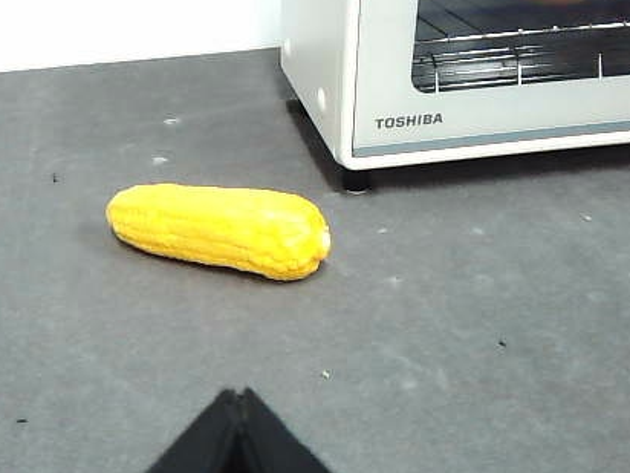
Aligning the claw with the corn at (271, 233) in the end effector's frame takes 1.7 cm to the right and 3.4 cm down.
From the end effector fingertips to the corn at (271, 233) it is 23.3 cm.
